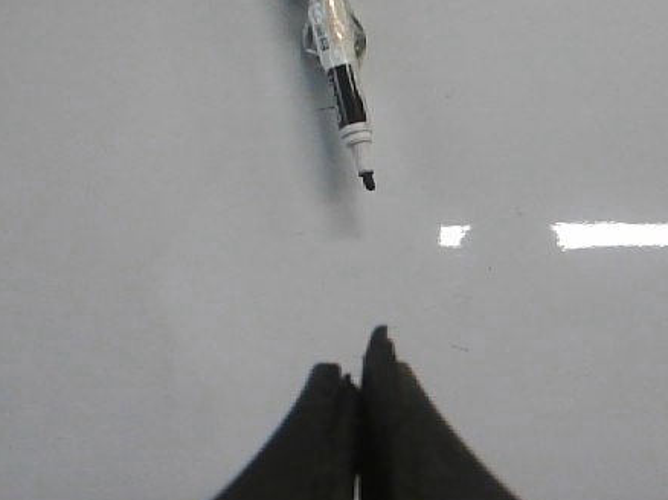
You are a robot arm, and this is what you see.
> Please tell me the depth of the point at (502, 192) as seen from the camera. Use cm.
36.0 centimeters from the camera.
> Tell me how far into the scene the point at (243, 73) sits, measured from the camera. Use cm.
Maybe 37.7 centimeters.
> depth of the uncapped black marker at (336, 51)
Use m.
About 0.348 meters.
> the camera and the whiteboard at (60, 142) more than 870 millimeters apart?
No
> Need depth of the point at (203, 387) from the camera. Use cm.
That's 36.6 centimeters.
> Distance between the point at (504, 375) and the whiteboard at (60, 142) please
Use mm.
approx 247 millimeters
